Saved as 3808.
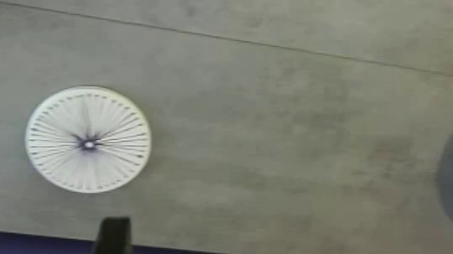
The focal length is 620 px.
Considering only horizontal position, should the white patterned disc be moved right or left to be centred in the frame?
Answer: Right
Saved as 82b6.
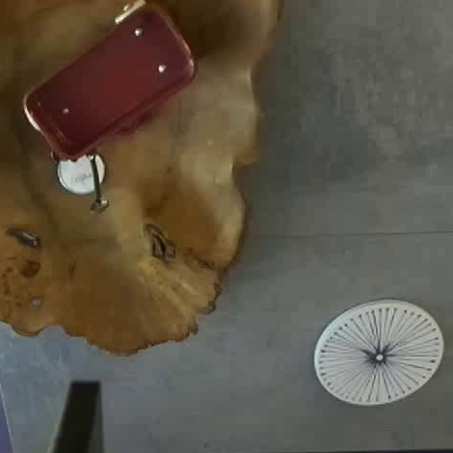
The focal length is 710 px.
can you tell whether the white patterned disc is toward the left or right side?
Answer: Right
